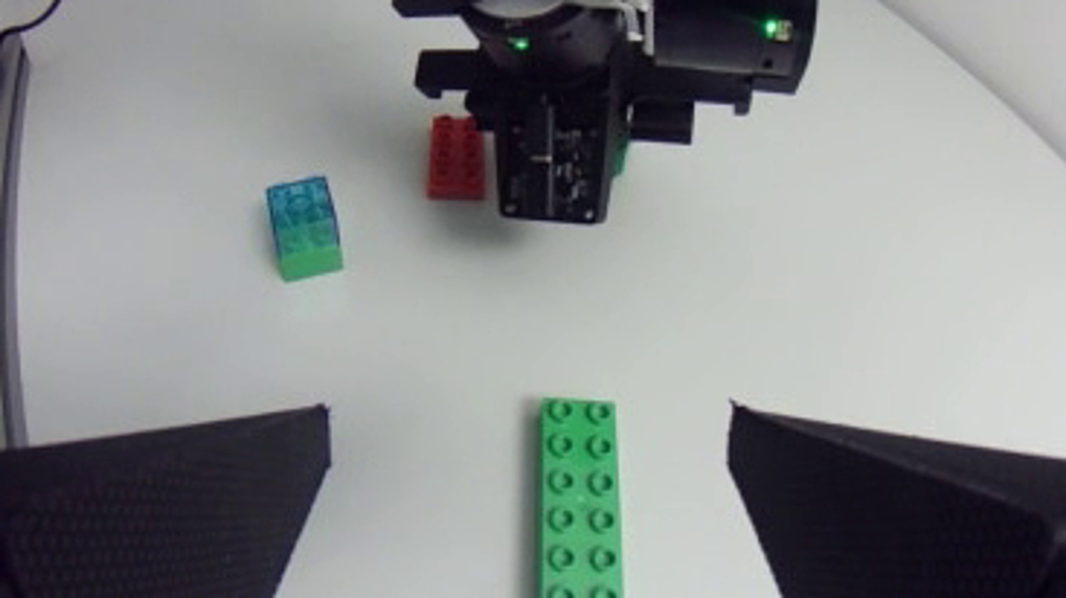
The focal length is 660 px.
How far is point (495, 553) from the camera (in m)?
0.246
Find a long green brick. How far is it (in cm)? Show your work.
Position in the image: (585, 509)
Edge pixels: (538, 512), (620, 512)
Span in pixels = 620 - 538 = 82 px
True span ≈ 3.2 cm
Distance = focal length × true span / span in pixels = 660 × 3.2 / 82 = 25.8 cm
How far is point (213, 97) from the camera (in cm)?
40.4
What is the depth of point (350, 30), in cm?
47.2
